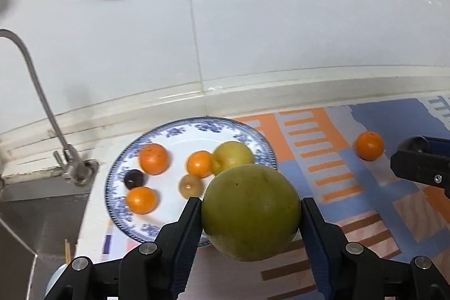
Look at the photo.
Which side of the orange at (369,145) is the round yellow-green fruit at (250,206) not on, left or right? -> Right
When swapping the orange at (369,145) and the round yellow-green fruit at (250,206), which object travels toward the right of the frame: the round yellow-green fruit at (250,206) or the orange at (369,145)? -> The round yellow-green fruit
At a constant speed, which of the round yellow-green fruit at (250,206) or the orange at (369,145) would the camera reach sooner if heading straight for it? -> The round yellow-green fruit
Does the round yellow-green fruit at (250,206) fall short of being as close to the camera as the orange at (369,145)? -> No
